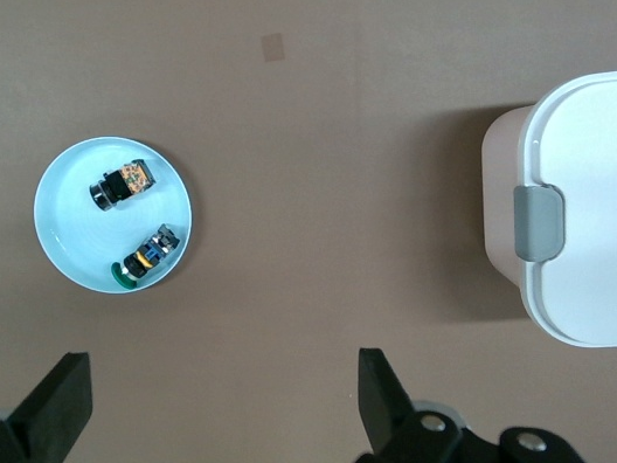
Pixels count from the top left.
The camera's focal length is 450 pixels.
Exercise: find the lateral displacement from the fingertips to the blue plate at x=84, y=237. 20.0 cm left
How far forward until the jaws are level with the blue plate at x=84, y=237? 38.6 cm
